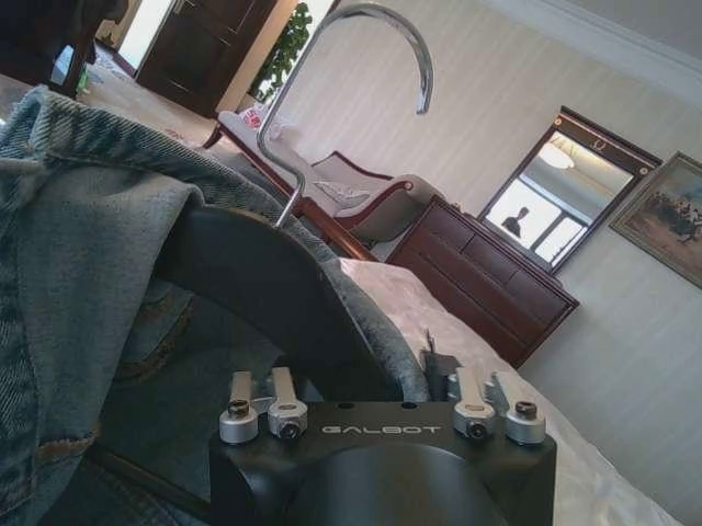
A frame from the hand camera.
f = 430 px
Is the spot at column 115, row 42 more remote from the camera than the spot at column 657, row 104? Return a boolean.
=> True
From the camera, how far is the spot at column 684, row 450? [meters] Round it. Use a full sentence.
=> Looking through the camera, the spot at column 684, row 450 is about 2.6 m away.
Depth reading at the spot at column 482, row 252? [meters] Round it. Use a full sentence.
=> The scene depth at the spot at column 482, row 252 is 2.8 m.
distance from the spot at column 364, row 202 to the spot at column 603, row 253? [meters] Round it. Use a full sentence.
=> The distance of the spot at column 364, row 202 from the spot at column 603, row 253 is about 1.6 m.
